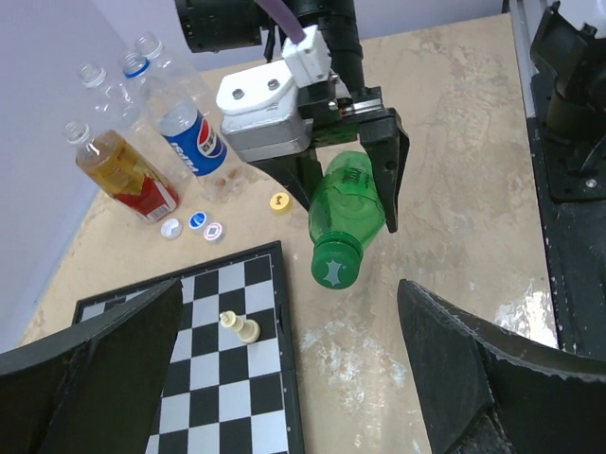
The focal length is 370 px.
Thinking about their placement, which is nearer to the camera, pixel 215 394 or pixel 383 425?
pixel 383 425

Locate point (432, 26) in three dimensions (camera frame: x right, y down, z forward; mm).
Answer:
(214, -355, 635)

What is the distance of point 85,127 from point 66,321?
0.287 meters

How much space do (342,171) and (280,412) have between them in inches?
9.49

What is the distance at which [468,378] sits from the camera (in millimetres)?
86

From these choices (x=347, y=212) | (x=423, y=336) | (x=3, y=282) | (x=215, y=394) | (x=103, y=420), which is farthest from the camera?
(x=3, y=282)

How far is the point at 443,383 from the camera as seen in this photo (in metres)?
0.101

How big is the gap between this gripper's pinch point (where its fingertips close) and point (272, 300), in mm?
284

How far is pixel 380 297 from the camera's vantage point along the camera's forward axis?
408 mm

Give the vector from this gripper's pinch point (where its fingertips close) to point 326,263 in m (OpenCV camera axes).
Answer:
(0.019, -0.004, 0.076)

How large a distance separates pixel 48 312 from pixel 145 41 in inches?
16.81

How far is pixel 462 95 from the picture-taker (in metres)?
0.519

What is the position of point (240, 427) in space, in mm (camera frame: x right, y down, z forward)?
(-67, 196, 363)

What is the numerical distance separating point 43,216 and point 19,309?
0.155m

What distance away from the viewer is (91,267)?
58.3 centimetres

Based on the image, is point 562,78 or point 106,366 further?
point 562,78

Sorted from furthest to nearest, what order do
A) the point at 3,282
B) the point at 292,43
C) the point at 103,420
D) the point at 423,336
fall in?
the point at 3,282, the point at 292,43, the point at 423,336, the point at 103,420

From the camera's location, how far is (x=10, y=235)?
57.2cm

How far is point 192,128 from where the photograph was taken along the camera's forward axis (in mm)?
450

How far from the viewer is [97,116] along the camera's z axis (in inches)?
19.53

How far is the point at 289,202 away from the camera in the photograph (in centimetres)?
50.8

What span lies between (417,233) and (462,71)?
28.1 centimetres

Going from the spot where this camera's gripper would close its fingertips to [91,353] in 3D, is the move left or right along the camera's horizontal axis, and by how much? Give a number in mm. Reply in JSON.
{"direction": "left", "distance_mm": 43}

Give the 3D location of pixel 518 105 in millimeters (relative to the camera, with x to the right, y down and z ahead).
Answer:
(275, -164, 480)

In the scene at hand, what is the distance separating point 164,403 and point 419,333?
1.233 ft

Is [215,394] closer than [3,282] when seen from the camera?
Yes

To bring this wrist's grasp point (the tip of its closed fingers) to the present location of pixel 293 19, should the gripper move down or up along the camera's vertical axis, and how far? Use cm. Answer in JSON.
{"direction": "up", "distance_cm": 11.1}
